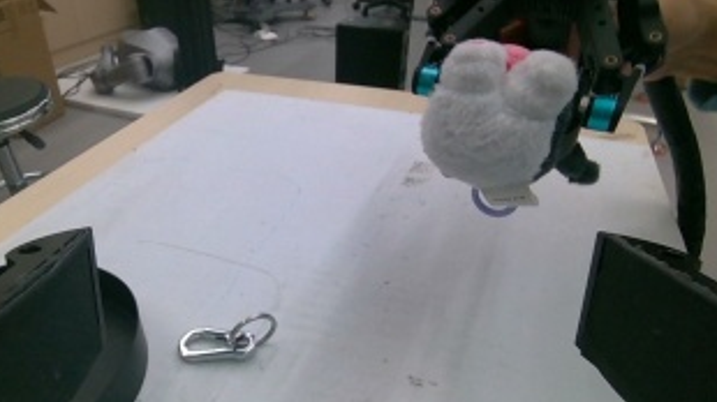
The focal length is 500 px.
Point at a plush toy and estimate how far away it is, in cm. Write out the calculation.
Position in the image: (505, 88)
Opposite edges: (472, 186), (517, 48)
Apparent span = sqrt((517 - 472)^2 + (186 - 48)^2) = 145 px
True span ≈ 5.4 cm
Distance = focal length * true span / apparent span = 500 * 5.4 / 145 = 18.6 cm
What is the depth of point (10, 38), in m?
1.960
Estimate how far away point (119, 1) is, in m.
3.116
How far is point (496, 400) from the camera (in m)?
0.274
